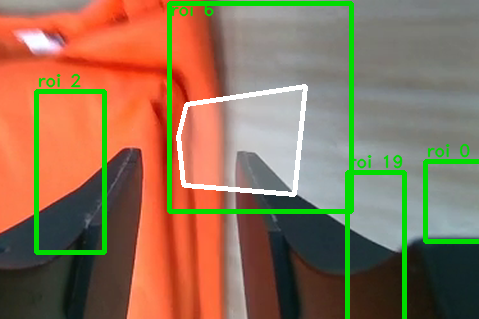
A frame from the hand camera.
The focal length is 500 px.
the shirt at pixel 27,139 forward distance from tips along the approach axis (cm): 5.6
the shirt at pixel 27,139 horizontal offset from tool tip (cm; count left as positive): 7.7
